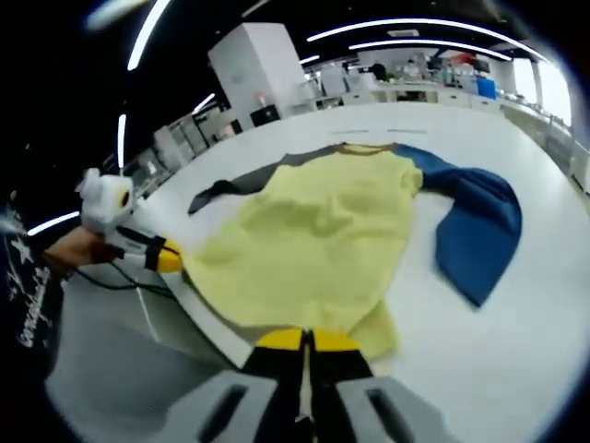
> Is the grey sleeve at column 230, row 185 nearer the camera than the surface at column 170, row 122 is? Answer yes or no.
Yes.
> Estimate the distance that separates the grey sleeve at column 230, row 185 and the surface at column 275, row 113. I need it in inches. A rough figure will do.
103 in.
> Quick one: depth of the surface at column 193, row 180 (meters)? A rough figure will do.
0.78 m.
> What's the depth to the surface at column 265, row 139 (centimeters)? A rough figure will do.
80 cm.
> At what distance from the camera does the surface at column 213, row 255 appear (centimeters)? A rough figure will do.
24 cm.
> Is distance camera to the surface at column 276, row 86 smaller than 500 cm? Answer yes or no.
Yes.
